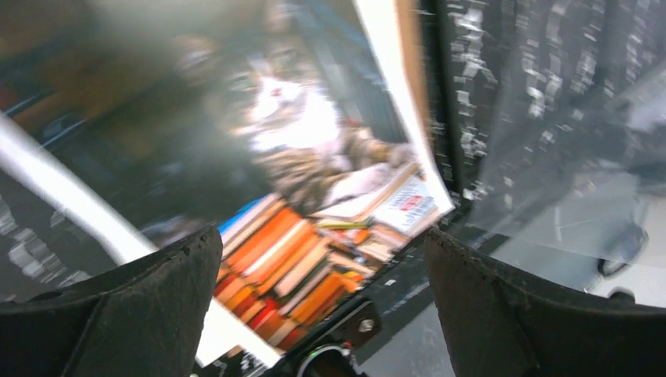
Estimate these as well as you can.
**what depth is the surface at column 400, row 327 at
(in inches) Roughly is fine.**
20in

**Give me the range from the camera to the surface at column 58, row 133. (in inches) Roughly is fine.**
9in

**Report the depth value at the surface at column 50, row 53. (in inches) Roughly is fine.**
8in

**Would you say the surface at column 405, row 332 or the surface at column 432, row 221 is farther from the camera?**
the surface at column 405, row 332

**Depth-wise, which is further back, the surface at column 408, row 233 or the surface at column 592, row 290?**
the surface at column 592, row 290

